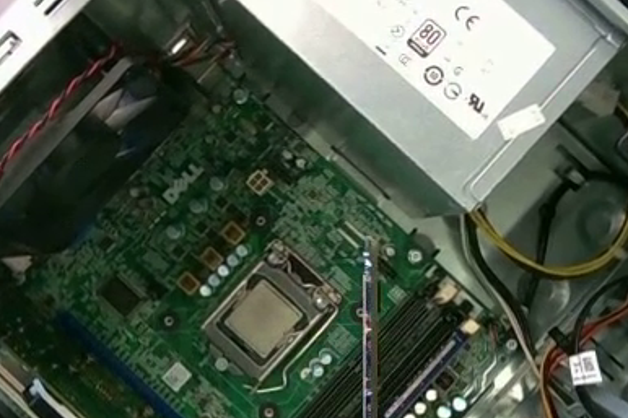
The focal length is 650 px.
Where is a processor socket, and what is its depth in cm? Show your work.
Location: (282, 304)
Edge pixels: (232, 360), (312, 270)
Size in the image = √((312 − 232)² + (360 − 270)²) = 120 px
True size ≈ 6.6 cm
Depth = focal length × true size / size in the image = 650 × 6.6 / 120 = 35.8 cm
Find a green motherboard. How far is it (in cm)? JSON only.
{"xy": [178, 353], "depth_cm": 35.5}
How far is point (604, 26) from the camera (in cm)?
21.9
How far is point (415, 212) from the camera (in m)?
0.355
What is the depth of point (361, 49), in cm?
21.9
